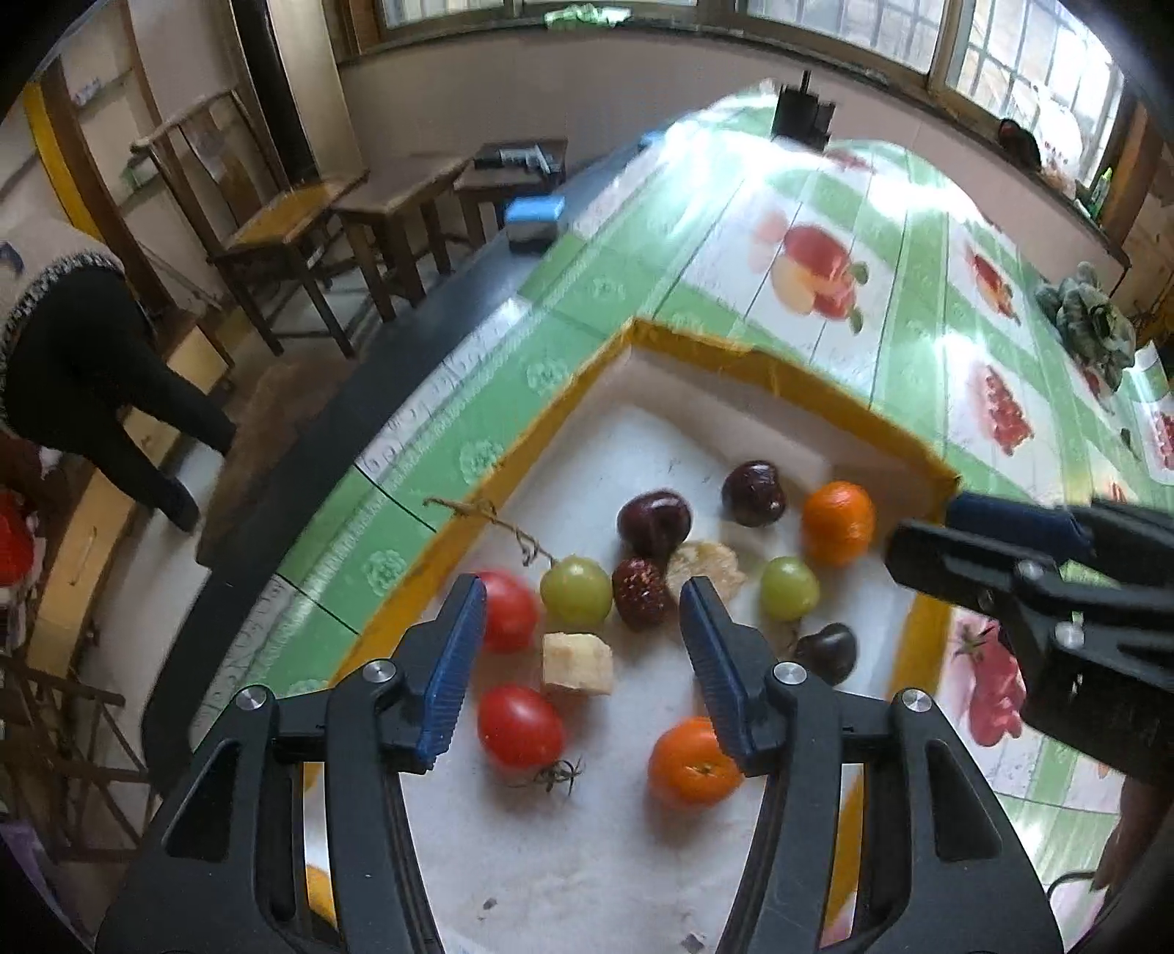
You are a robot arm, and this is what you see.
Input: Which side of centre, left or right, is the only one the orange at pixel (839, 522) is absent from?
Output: Left.
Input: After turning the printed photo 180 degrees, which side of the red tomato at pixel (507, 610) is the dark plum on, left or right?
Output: Left.
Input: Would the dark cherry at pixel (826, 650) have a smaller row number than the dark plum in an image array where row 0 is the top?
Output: No.
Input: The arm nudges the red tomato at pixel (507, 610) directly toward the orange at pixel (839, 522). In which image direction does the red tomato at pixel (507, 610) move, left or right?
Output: Right.
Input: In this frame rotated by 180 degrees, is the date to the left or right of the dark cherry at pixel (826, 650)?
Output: Right.
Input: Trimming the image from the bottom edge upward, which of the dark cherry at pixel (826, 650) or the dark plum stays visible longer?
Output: The dark plum.
